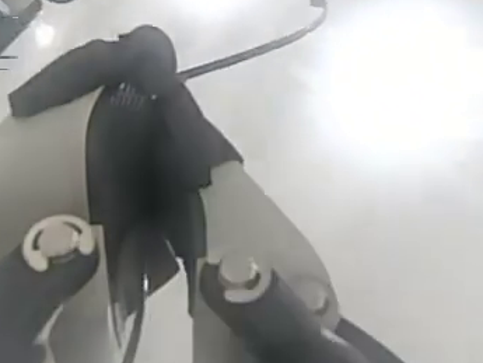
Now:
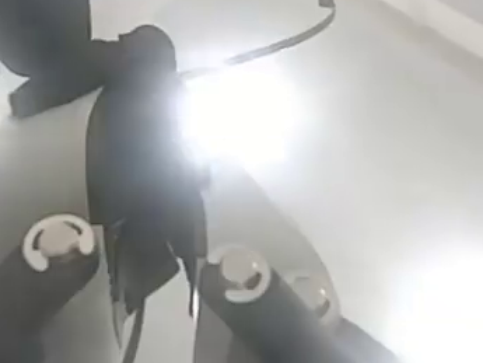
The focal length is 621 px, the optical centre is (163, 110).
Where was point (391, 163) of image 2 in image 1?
out of view
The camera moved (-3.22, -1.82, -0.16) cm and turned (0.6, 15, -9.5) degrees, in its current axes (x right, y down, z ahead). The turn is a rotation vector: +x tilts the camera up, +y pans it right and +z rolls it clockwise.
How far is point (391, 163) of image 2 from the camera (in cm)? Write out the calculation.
In image 1: out of view, so can't triangulate
Estimated depth ~ 380.2 cm
